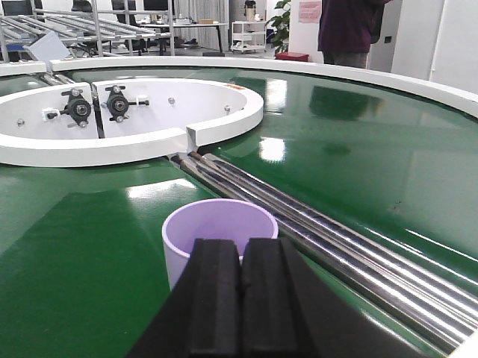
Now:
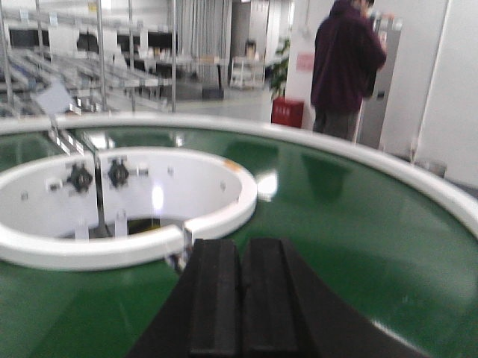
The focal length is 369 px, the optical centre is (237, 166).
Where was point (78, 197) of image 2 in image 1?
[77, 128]
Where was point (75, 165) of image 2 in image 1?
[70, 91]
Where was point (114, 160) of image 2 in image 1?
[112, 87]
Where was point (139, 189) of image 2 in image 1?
[141, 122]
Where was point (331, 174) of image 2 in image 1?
[340, 94]
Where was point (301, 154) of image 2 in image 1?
[309, 82]
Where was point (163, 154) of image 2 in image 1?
[162, 81]
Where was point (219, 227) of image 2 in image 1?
[225, 130]
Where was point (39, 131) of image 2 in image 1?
[34, 73]
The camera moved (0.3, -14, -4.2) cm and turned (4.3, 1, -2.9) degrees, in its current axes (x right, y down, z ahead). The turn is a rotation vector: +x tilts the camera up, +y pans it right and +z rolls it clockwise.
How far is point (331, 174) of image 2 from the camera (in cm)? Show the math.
Same point in image 1: (340, 94)
Lens distortion: small
Without the rotation = (340, 94) rotated by (-4.3, -1, 2.9) degrees = (335, 128)
Disparity in y = 128 - 174 = -46 px
Pixels from centre = 128 - 166 = -38 px
Depth = (focal length * move down - pixels from centre * move ahead) / disparity = (369 * (-14) - (-38) * (-4.2)) / (-46) = (-5166 - 159.6) / (-46) = -5325.6 / (-46) = 115.8 cm
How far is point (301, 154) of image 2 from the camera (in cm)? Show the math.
Same point in image 1: (309, 82)
Lens distortion: small
Without the rotation = (309, 82) rotated by (-4.3, -1, 2.9) degrees = (305, 114)
Disparity in y = 114 - 154 = -40 px
Pixels from centre = 114 - 166 = -52 px
Depth = (focal length * move down - pixels from centre * move ahead) / disparity = (369 * (-14) - (-52) * (-4.2)) / (-40) = (-5166 - 218.4) / (-40) = -5384.4 / (-40) = 134.6 cm
